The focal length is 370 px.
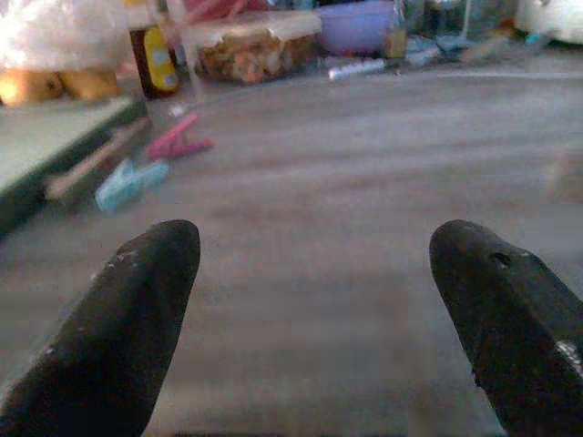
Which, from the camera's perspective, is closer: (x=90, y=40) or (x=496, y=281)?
(x=496, y=281)

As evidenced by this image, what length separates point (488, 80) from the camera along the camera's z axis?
1.152ft

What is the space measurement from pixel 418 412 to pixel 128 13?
45.4cm

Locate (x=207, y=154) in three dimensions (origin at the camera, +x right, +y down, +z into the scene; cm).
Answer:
(-6.4, -4.5, 26.7)

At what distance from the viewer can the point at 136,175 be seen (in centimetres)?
24.0

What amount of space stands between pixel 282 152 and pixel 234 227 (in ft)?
0.286

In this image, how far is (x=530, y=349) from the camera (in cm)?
6.1

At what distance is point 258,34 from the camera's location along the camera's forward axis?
0.427m

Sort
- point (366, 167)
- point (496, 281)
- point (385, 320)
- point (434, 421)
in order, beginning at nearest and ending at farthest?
point (496, 281), point (434, 421), point (385, 320), point (366, 167)

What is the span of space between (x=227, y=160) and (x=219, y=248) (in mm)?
97

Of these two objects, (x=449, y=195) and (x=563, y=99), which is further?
(x=563, y=99)

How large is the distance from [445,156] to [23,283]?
0.234 m

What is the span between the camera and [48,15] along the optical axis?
36.6cm

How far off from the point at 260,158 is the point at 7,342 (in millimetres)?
165

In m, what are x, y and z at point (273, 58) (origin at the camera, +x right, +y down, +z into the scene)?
(-0.027, -0.189, 0.441)

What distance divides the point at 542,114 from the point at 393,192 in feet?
0.524

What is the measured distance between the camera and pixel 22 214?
0.690ft

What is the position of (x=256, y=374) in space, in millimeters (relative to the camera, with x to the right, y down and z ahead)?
(-13, 52, 123)

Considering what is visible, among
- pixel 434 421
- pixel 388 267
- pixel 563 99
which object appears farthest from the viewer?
pixel 563 99

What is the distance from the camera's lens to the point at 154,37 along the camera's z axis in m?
0.424

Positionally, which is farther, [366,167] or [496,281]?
[366,167]

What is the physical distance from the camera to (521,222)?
17.1cm

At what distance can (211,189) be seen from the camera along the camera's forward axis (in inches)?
8.73
